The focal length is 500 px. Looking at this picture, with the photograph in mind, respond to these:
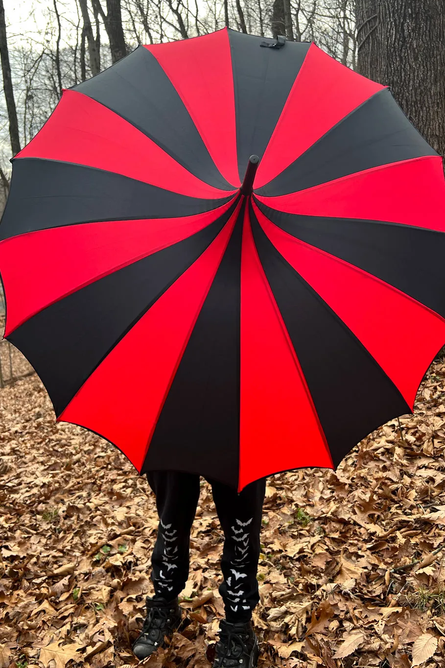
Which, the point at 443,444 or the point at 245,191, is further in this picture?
the point at 443,444

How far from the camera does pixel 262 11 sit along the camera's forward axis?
20.6 metres

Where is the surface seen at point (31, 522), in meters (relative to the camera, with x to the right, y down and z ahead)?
(-1.78, 1.75, 4.67)

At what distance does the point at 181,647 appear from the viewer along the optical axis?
2.72m

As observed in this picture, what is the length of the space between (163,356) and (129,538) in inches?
117

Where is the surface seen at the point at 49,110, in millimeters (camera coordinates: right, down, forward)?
(-6229, -8013, 18425)

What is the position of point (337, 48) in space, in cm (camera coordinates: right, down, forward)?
(576, -1432, 2561)

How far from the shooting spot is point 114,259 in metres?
1.69

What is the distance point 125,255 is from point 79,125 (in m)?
0.61

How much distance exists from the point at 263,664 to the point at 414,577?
0.99m

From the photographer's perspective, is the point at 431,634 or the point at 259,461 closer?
the point at 259,461

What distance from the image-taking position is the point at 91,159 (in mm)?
1841

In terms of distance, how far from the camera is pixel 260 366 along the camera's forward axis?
164cm

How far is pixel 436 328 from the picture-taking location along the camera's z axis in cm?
180

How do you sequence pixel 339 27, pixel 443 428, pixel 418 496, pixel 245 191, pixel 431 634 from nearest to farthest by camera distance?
pixel 245 191
pixel 431 634
pixel 418 496
pixel 443 428
pixel 339 27

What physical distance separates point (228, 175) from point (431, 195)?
2.49 feet

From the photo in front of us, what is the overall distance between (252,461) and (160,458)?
0.96 feet

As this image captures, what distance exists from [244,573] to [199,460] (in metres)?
1.09

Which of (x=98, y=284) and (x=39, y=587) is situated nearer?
(x=98, y=284)

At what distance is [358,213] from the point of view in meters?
1.75

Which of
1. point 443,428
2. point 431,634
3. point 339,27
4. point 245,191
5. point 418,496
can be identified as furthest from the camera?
point 339,27

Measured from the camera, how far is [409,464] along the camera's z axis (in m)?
3.94

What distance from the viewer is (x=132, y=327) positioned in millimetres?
1638
